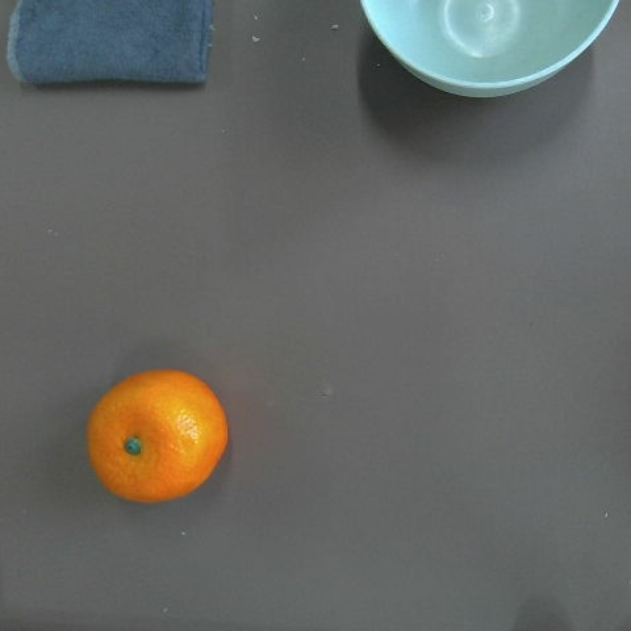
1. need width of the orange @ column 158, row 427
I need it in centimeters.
About 7.1cm.
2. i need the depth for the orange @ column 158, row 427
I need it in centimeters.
About 31.5cm.
